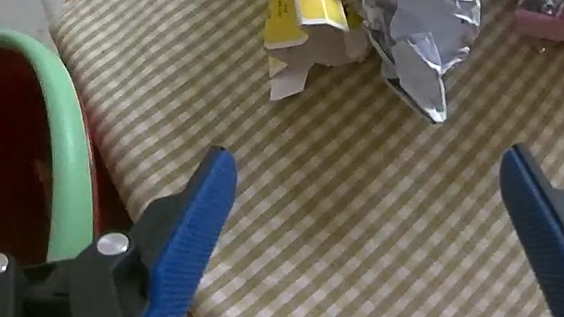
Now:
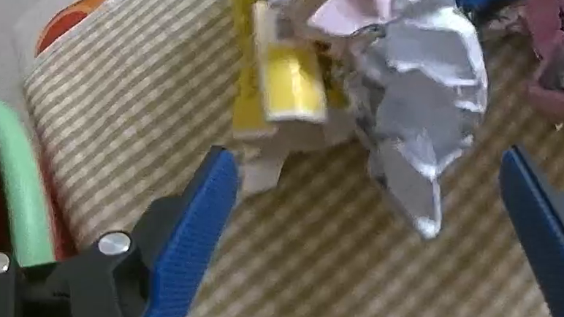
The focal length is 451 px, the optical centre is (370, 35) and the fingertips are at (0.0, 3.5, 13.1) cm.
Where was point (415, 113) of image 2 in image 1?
[422, 22]
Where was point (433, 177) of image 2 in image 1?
[439, 72]
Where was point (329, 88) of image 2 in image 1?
[346, 11]
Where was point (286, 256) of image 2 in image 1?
[309, 157]
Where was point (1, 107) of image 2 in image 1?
[33, 42]
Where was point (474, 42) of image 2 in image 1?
out of view
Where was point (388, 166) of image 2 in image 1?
[400, 67]
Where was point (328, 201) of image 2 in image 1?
[345, 108]
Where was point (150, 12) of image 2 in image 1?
out of view
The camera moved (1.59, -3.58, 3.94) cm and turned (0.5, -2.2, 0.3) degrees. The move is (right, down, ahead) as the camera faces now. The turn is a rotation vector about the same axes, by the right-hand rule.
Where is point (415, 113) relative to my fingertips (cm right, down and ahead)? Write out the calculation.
Match in image 1: (422, 22)
Lens distortion: small
Corrected for the turn = (422, 22) rotated by (-0.5, 2.2, -0.3) degrees = (440, 26)
Parallax in y = 26 - 113 = -87 px
Pixels from centre = 26 - 35 = -9 px
Depth = (focal length * move down - pixels from centre * move ahead) / parallax = (451 * (-3.58) - (-9) * 3.94) / (-87) = (-1614.58 - (-35.46)) / (-87) = -1579.12 / (-87) = 18.2 cm
Right of the camera = (x - centre x) * depth / focal length = (415 - 370) * 18.2 / 451 = 1.8 cm
Down from the camera = (y - centre y) * depth / focal length = (113 - 35) * 18.2 / 451 = 3.1 cm
From the fingertips = (right, down, depth) - fingertips = (1.8, 3.1, 18.2) - (0.0, 3.5, 13.1) = (1.8, -0.4, 5.1) cm
Between the fingers? no
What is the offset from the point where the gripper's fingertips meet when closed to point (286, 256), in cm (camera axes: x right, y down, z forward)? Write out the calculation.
Match in image 1: (309, 157)
Lens distortion: too large to triangulate
Depth by eye ~ 18.5 cm
Right of the camera ~ -3.8 cm
Down from the camera ~ 10.1 cm
From the fingertips = (right, down, depth) - fingertips = (-3.8, 10.1, 18.5) - (0.0, 3.5, 13.1) = (-3.8, 6.6, 5.4) cm
Between the fingers? no
